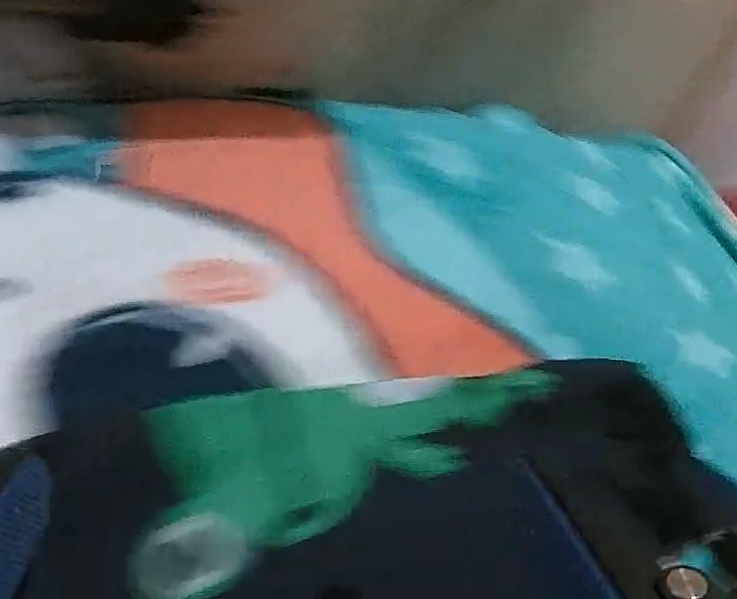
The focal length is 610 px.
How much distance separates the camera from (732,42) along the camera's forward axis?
58.8 centimetres

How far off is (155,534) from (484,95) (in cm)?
44.1

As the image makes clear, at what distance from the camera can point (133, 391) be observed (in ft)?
0.679

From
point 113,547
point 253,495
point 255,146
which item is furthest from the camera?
point 255,146

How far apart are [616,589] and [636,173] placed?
585mm

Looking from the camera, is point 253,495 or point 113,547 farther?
point 253,495

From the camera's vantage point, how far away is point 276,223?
29.3 centimetres

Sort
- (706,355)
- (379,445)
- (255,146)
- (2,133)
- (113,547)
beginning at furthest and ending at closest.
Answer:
1. (706,355)
2. (255,146)
3. (2,133)
4. (379,445)
5. (113,547)

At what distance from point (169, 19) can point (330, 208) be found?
127mm

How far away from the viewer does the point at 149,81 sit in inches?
11.79

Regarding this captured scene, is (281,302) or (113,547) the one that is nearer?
(113,547)

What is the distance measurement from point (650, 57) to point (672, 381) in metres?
0.369

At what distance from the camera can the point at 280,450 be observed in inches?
7.95

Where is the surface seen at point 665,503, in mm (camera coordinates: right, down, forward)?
(130, 86, 229)

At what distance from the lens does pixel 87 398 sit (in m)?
0.196

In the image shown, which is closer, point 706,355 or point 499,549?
point 499,549

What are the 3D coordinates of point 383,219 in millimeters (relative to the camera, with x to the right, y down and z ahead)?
(9, -44, 332)

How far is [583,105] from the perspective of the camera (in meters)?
0.568

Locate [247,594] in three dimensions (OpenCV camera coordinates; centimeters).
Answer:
(-3.4, 9.0, 16.8)

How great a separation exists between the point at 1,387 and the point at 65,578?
74 mm

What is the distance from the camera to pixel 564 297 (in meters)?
0.365

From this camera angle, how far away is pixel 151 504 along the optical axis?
17.2 cm

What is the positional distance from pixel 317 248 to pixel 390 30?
19.6 centimetres
